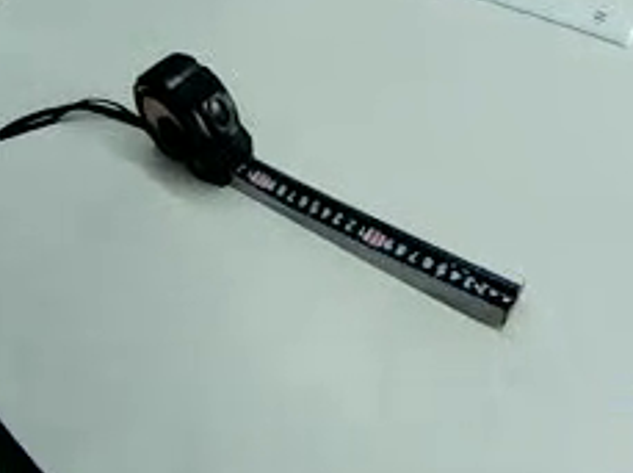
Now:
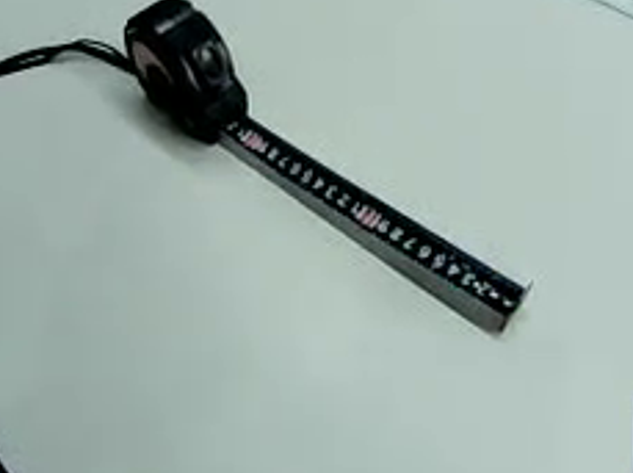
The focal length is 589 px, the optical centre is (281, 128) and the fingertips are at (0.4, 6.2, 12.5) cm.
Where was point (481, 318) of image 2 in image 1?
[485, 316]
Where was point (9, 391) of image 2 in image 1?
[54, 425]
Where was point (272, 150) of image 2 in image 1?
[280, 187]
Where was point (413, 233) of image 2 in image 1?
[415, 248]
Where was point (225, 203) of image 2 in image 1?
[239, 238]
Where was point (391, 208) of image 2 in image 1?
[393, 228]
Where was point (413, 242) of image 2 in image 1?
[416, 255]
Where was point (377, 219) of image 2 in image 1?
[382, 239]
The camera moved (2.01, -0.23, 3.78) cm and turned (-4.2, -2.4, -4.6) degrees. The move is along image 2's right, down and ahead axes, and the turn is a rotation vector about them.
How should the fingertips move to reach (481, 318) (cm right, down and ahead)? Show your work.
Same point in image 1: (485, 316)
Lens distortion: too large to triangulate
Depth by eye ≈ 29.0 cm
Right of the camera ≈ 10.7 cm
Down from the camera ≈ 10.1 cm
Offset = (right, down, depth) − fingertips = (10.7, 10.1, 29.0) − (0.4, 6.2, 12.5) = (10.3, 3.9, 16.5) cm
Between the fingers? no
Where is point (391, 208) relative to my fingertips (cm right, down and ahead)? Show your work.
Same point in image 1: (393, 228)
Lens distortion: small
Corrected for the turn = (393, 228) rotated by (4.2, 2.4, 4.6) degrees = (411, 194)
Parallax in x = 411 − 391 = 20 px
Pixels from centre = 411 − 281 = 130 px
Depth = (focal length × move right − pixels from centre × move ahead) / parallax = (589 × 2.01 − 130 × 3.78) / 20 = (1183.89 − 491.4) / 20 = 692.49 / 20 = 34.6 cm
Right of the camera = (x − centre x) × depth / focal length = (391 − 281) × 34.6 / 589 = 6.5 cm
Down from the camera = (y − centre y) × depth / focal length = (208 − 128) × 34.6 / 589 = 4.7 cm
Offset = (right, down, depth) − fingertips = (6.5, 4.7, 34.6) − (0.4, 6.2, 12.5) = (6.1, -1.5, 22.1) cm
Between the fingers? no
